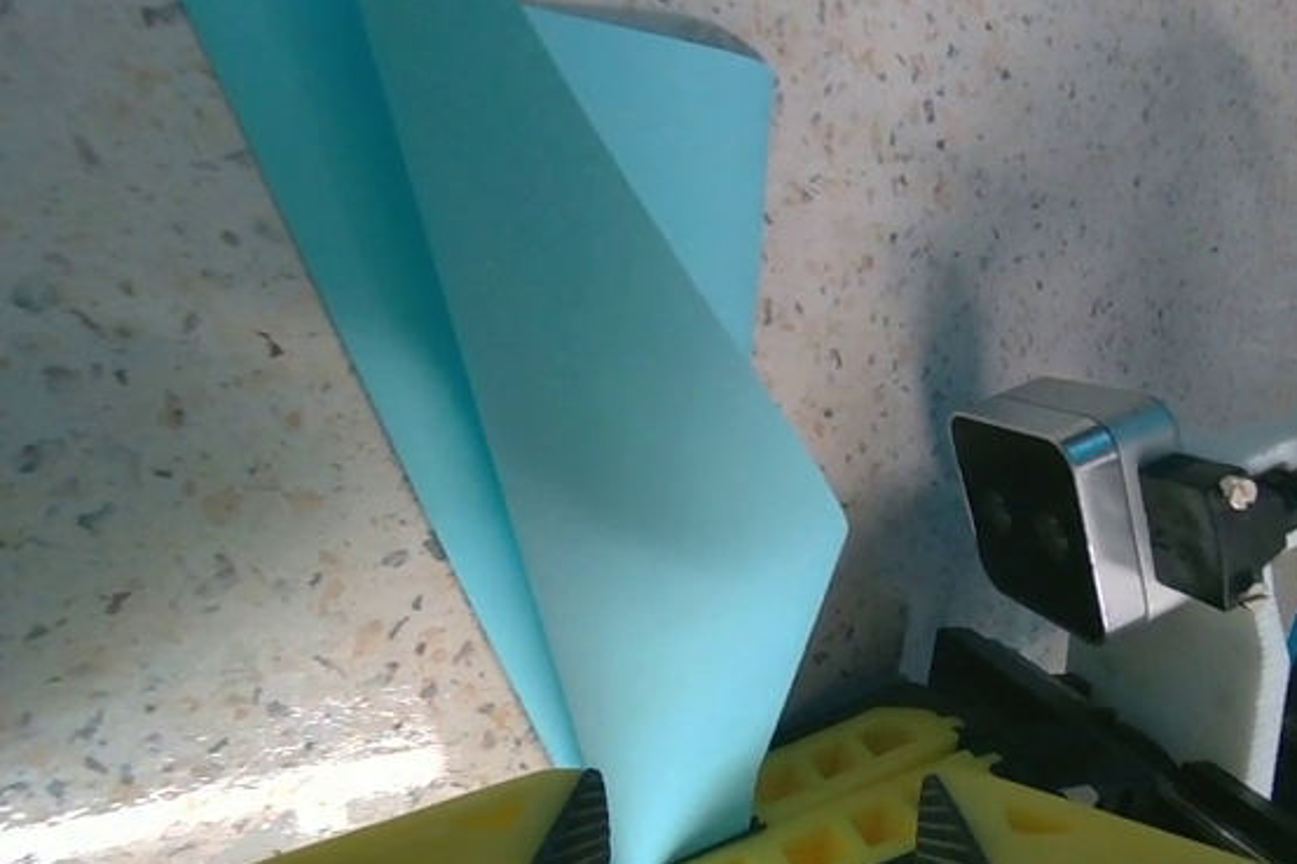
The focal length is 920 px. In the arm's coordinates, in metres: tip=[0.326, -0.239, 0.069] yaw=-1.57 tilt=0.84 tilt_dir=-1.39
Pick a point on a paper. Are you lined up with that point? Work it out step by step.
Paper: pixel (518, 190)
Where the gripper would land, going straight down: (464, 629)
Error right in the picture ≈ 0.007 m
Error up in the picture ≈ 0.060 m
Picture right, in the arm's axes = (cos(yaw), sin(yaw)) = (cos(-1.57), sin(-1.57)) = (0.001, -1.000)
Picture up, in the arm's axes = (-sin(yaw), cos(yaw)) = (1.000, 0.001)
Move = error right × picture right + error up × picture up = 0.007 × (0.001, -1.000) + 0.060 × (1.000, 0.001) = (0.060, -0.007) m
Target = tip + move = (0.326, -0.239) + (0.060, -0.007) = (0.386, -0.246) m
Length of the move = √(0.060² + (-0.007)²) = 0.060 m
Lined up (within 0.02 m)? 0.060 ≥ 0.02, so no
